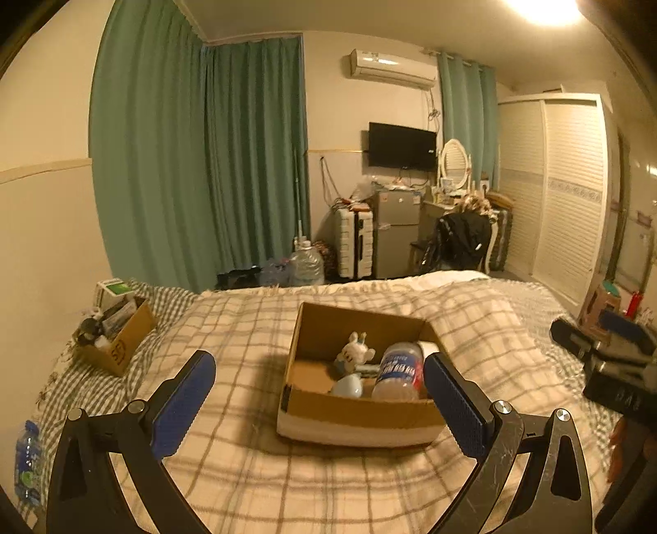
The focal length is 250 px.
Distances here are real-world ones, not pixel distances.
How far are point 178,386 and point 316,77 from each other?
263.5 centimetres

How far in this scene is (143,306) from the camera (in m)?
0.532

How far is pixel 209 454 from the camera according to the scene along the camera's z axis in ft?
0.691

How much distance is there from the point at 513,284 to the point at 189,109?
2.279 m

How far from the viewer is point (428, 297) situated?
1.909ft

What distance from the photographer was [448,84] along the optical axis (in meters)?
1.806

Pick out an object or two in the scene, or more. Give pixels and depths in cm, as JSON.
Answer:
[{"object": "open cardboard box", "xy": [357, 415], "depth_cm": 23.2}]

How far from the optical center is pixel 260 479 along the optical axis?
0.195 m

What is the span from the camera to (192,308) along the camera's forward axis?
1.931ft

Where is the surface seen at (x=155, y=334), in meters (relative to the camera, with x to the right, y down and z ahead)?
(-0.421, 0.137, 0.539)

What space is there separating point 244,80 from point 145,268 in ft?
6.515

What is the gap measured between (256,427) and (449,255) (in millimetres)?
1522

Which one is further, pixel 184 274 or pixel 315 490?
pixel 184 274

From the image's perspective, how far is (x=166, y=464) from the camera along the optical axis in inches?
7.11

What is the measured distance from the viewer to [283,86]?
1.824m

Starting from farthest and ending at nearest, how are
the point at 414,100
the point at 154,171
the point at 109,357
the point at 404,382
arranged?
the point at 414,100, the point at 154,171, the point at 109,357, the point at 404,382

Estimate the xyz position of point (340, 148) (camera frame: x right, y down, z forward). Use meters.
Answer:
(0.196, -1.238, 2.128)

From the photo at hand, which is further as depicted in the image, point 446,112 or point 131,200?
point 446,112
